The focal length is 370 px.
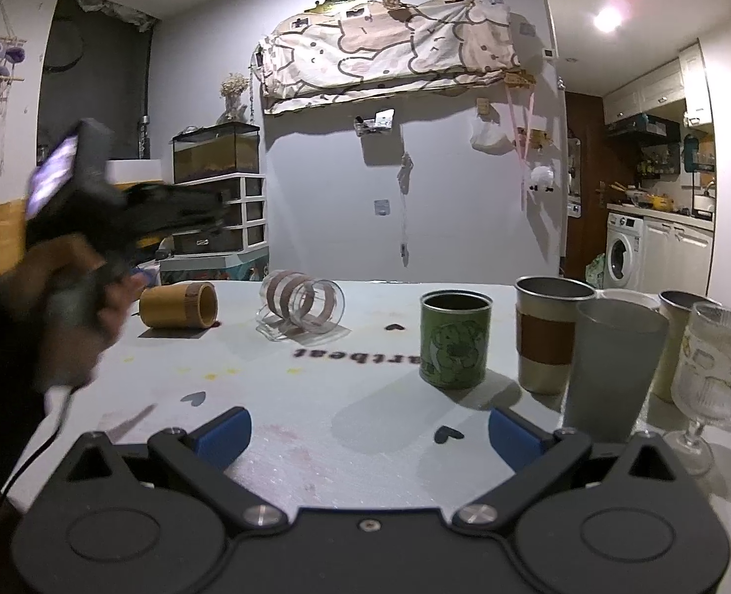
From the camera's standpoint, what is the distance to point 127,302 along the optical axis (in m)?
0.222

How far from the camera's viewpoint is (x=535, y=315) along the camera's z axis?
1.004 feet

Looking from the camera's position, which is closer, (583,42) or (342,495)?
(342,495)

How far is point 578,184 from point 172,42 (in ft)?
10.832

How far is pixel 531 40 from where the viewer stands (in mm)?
998

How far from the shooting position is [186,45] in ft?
4.220

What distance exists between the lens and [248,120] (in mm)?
1336

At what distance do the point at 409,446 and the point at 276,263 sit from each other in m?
1.300

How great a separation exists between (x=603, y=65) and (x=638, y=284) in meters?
1.662

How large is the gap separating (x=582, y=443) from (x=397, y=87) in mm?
1325

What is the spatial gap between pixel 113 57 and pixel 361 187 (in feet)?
4.593

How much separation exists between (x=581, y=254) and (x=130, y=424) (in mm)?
3551

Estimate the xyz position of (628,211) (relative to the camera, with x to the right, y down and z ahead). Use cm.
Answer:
(207.1, -71.0, 232.0)

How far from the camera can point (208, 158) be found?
1233 millimetres

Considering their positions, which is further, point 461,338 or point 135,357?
point 135,357

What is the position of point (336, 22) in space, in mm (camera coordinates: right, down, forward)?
(-119, -1064, 1132)

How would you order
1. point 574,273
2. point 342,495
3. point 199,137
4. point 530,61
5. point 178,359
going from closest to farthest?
point 342,495 < point 178,359 < point 530,61 < point 199,137 < point 574,273

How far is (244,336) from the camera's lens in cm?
51.5

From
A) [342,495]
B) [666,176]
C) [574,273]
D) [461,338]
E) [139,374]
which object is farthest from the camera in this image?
[574,273]

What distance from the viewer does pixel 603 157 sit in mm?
2740

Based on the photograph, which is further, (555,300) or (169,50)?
(169,50)

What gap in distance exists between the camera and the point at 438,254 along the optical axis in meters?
1.323

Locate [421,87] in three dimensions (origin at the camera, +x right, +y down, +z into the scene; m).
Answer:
(0.191, -0.735, 1.129)
